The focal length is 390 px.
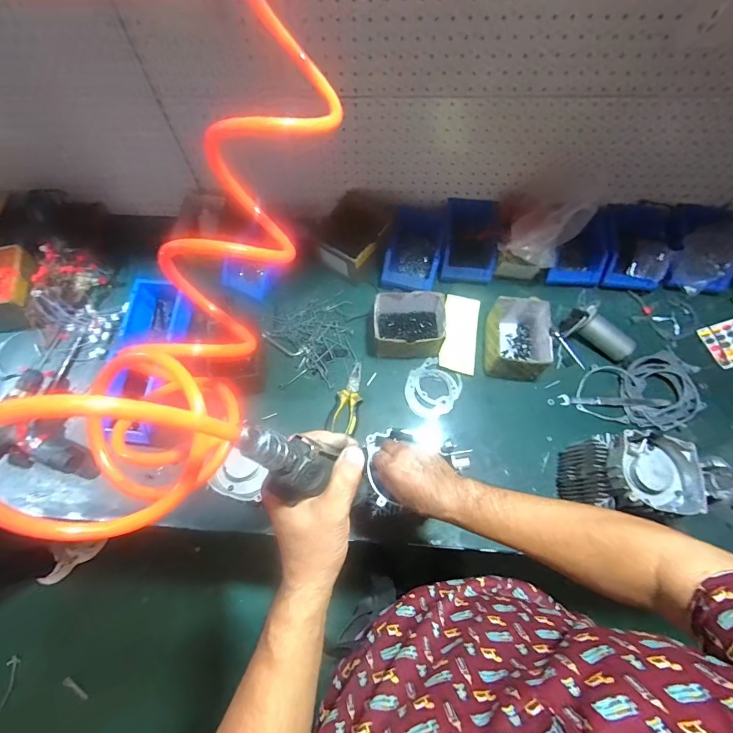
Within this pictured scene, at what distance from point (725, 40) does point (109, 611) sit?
2081 millimetres

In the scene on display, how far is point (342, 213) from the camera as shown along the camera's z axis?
90.6 centimetres

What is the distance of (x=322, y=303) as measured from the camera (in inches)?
36.21

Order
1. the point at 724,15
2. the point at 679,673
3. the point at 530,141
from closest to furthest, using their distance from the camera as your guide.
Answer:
the point at 679,673 → the point at 724,15 → the point at 530,141

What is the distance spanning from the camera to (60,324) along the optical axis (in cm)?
87.2

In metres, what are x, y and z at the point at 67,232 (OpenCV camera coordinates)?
(-0.722, -0.320, 0.918)

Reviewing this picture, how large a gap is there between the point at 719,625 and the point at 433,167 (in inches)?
33.09

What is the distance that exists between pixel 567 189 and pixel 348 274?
515 millimetres

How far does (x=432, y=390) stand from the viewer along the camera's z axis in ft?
2.758

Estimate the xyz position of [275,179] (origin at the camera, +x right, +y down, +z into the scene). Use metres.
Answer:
(-0.211, -0.428, 0.903)

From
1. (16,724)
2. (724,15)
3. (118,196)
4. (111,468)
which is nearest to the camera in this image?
(111,468)

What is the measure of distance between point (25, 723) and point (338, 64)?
195.9 centimetres

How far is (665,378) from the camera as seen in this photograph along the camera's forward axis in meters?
0.844

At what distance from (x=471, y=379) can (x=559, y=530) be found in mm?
474

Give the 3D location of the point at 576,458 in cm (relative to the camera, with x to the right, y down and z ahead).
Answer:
(37.9, 17.0, 71.9)

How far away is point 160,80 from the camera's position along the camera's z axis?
70.9 centimetres

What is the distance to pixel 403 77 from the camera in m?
0.686

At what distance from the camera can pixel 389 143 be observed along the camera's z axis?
80.6cm

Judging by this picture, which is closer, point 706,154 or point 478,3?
point 478,3

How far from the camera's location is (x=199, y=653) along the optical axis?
4.226 feet

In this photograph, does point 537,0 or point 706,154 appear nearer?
point 537,0

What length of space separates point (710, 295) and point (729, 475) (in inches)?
16.16

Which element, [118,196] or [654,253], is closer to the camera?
[654,253]
